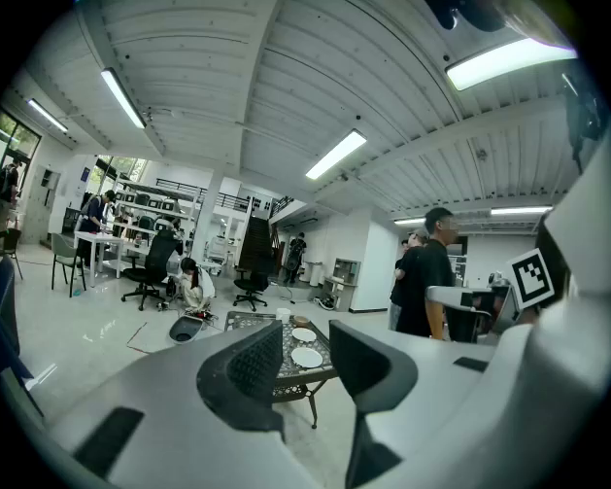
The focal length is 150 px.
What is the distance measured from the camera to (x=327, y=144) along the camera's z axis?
2011 mm

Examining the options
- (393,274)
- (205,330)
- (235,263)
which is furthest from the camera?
(235,263)

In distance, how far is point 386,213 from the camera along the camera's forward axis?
12.732 feet

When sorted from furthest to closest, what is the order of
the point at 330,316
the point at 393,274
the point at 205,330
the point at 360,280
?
the point at 393,274, the point at 360,280, the point at 330,316, the point at 205,330

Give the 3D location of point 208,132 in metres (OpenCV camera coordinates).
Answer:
(-1.696, -1.988, 1.940)

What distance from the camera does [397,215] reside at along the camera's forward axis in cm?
361.6

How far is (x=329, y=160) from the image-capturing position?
5.989 feet

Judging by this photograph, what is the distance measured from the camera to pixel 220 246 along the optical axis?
10.982 ft

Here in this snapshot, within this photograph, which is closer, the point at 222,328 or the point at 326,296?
the point at 222,328

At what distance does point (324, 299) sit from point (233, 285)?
7.591 ft

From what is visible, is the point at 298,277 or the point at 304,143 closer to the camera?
the point at 304,143

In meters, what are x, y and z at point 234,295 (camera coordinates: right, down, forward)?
(-1.579, 1.123, 2.976)

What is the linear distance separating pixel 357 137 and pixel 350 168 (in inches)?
48.29

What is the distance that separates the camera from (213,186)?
284.2 cm

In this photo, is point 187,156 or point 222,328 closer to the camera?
point 222,328

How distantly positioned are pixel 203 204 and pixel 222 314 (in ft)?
7.575

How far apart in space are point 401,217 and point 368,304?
2.507 metres

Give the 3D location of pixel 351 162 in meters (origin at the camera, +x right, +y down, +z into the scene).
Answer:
(0.790, -1.417, 2.308)

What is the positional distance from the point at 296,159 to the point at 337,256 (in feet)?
9.664

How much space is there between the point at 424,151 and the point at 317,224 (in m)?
4.750

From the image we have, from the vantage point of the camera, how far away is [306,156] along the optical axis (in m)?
2.378

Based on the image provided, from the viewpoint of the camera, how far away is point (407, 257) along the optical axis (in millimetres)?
1352

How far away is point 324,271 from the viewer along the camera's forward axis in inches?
188.55
